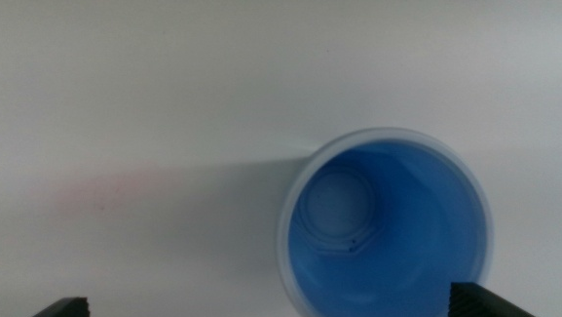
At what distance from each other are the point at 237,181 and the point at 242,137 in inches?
0.83

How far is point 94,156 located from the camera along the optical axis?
8.00 inches

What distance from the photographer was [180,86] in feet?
0.663

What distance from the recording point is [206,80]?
20.2 centimetres

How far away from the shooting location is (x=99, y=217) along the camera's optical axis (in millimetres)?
205

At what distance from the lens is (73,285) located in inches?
8.19

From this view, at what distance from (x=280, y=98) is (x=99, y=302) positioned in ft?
0.421

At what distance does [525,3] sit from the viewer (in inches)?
8.15

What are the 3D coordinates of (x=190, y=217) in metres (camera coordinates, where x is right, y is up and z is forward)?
(-0.042, -0.028, 0.207)

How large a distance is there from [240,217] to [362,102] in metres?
0.079

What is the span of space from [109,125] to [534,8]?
0.673ft

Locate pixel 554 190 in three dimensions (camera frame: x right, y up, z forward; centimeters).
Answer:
(13.4, -1.6, 21.5)

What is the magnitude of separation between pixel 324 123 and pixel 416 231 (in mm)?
64

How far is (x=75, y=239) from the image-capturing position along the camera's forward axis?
20.6 centimetres

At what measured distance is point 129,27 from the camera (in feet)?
0.650

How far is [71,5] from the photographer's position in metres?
0.196

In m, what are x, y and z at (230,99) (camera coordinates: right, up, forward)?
(-0.023, 0.027, 0.204)

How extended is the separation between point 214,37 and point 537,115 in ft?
0.521
